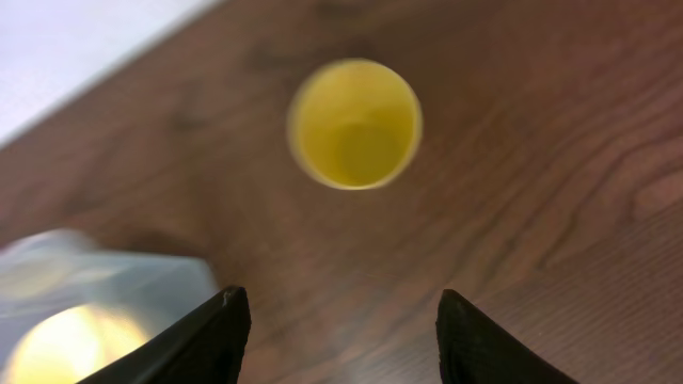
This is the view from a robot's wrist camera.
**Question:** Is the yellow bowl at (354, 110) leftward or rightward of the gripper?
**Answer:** right

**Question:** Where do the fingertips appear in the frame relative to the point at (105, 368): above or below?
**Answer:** above

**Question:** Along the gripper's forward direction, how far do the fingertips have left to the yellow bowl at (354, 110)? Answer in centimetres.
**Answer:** 18.9

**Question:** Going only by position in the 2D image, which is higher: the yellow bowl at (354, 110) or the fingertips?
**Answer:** the yellow bowl at (354, 110)

